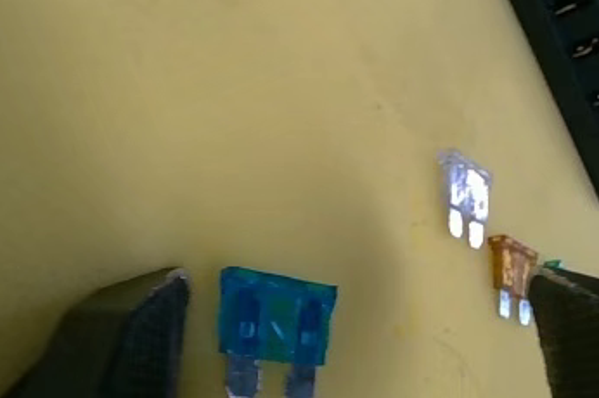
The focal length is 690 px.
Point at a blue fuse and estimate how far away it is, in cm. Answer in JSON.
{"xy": [276, 331], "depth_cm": 9.8}
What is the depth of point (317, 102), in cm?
12.4
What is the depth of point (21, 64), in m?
0.08
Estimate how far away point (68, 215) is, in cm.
8.5
